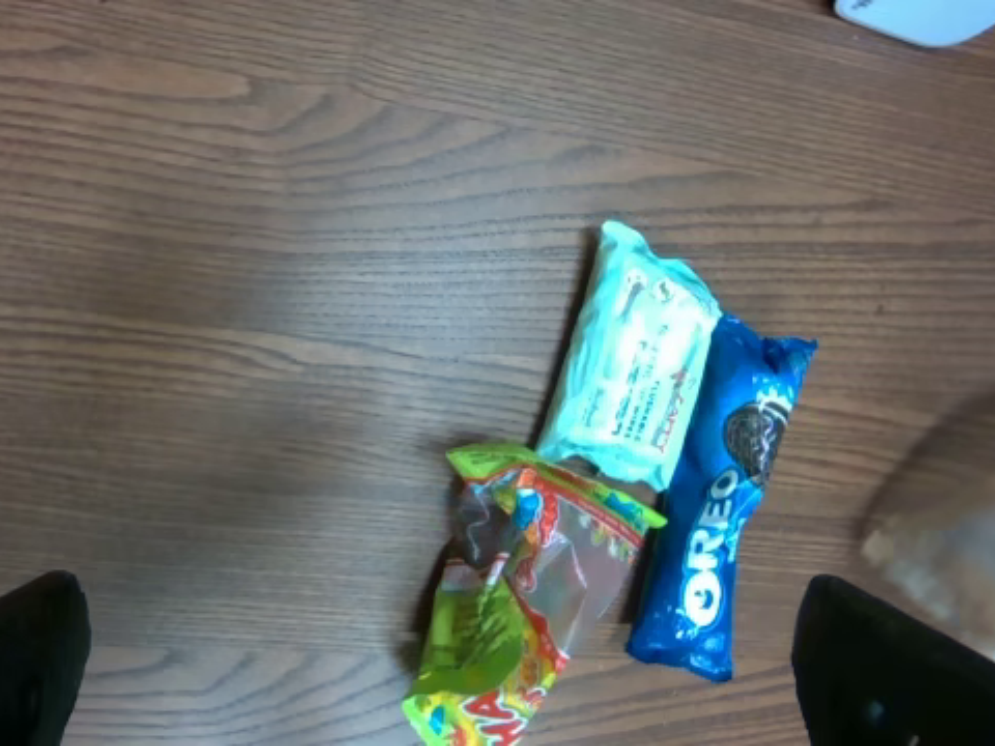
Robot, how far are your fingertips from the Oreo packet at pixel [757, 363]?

0.302 m

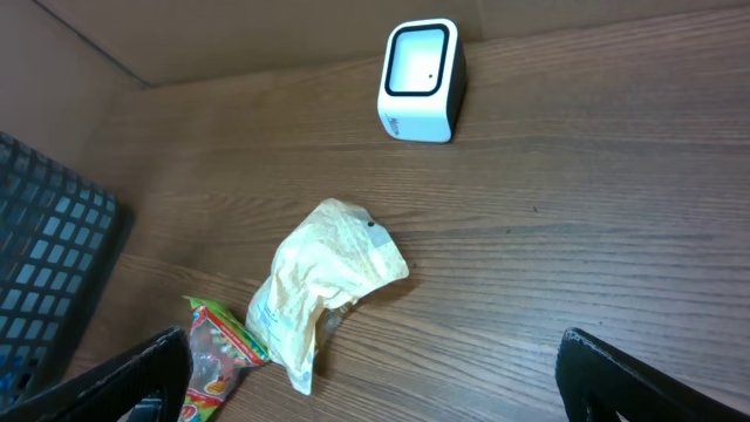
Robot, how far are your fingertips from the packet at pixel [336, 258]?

0.305 m

